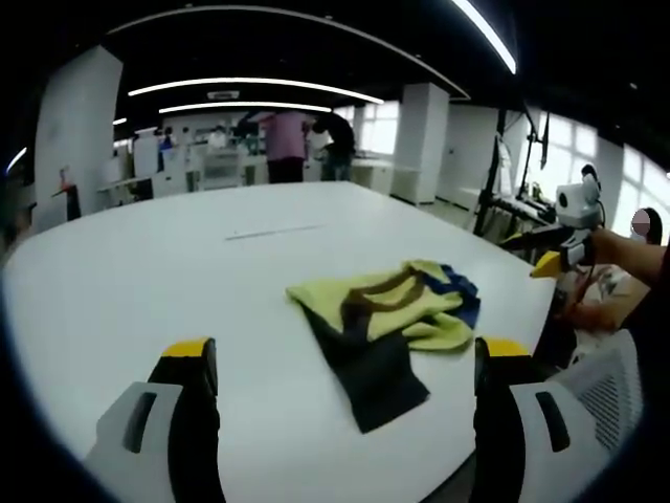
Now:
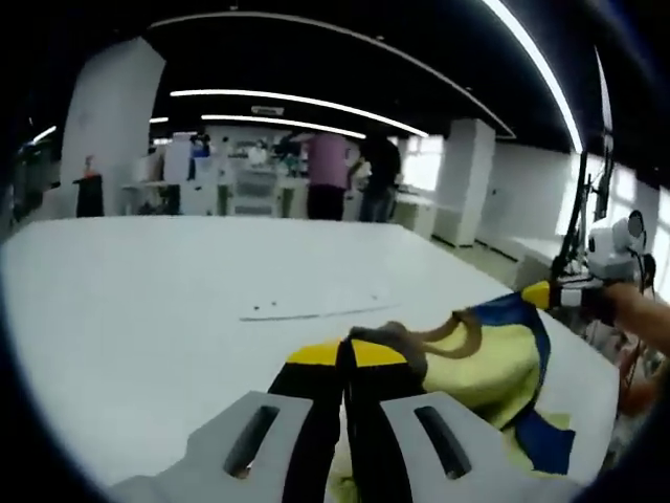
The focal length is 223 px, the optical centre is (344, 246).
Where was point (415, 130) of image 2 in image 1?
[370, 98]
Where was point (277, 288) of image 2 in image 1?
[249, 222]
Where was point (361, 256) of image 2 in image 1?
[310, 201]
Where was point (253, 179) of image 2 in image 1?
[218, 162]
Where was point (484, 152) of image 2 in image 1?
[438, 114]
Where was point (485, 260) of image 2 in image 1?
[446, 213]
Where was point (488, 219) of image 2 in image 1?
[447, 177]
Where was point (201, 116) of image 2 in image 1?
[159, 111]
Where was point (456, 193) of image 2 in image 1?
[413, 154]
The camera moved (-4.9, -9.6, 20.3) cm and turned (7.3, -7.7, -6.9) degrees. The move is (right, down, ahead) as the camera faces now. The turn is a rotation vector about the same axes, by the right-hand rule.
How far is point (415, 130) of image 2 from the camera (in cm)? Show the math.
In image 1: (370, 98)
Lens distortion: too large to triangulate
Depth by eye: about 501.7 cm
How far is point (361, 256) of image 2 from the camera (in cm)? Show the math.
In image 1: (310, 201)
Lens distortion: small
Without the rotation = (310, 201) rotated by (-7.3, 7.7, 6.9) degrees = (344, 228)
Shift in y = 228 - 256 = -28 px
Pixels from centre = 228 - 246 = -18 px
Depth = (focal length * move down - pixels from centre * move ahead) / shift = (223 * (-9.6) - (-18) * 20.3) / (-28) = (-2140.8 - (-365.4)) / (-28) = -1775.4 / (-28) = 63.4 cm
